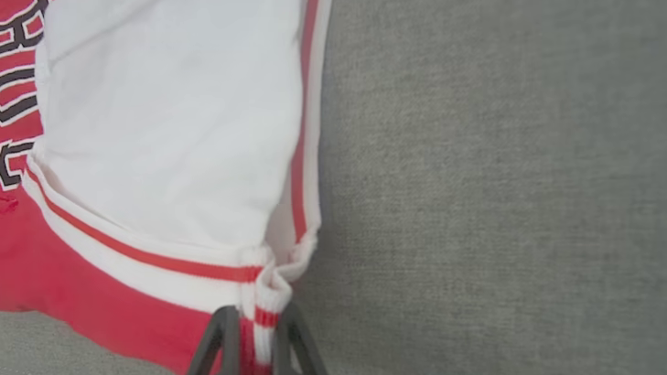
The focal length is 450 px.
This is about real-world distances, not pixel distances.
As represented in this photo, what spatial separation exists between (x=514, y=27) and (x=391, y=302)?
0.244 ft

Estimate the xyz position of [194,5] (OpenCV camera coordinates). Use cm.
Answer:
(-4.8, -6.2, 16.2)

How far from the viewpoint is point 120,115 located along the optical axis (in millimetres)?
166

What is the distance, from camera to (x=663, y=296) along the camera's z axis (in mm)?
107

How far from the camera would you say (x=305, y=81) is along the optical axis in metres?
0.144

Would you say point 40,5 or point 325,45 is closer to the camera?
point 325,45

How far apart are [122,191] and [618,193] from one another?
0.470ft

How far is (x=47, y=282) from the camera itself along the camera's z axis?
0.177 m

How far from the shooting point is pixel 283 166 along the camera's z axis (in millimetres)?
134

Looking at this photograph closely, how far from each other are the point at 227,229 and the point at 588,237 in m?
0.090

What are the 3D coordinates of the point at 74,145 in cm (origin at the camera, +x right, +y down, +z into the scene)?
(-10.3, -1.8, 17.1)

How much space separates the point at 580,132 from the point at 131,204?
0.130m

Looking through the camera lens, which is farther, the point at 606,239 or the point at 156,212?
the point at 156,212

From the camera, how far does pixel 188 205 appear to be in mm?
139

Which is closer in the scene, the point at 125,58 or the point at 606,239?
the point at 606,239

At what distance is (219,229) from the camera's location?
0.133 m

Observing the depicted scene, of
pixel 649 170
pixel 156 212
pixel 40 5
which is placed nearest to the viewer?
pixel 649 170

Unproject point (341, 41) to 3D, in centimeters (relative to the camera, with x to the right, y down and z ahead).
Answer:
(0.1, -4.3, 14.7)

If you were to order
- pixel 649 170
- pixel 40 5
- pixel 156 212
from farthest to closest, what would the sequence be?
pixel 40 5 → pixel 156 212 → pixel 649 170

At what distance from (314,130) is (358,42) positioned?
28mm

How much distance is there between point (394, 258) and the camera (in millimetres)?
126

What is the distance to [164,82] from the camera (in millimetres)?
161

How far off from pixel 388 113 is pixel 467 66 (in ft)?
0.072
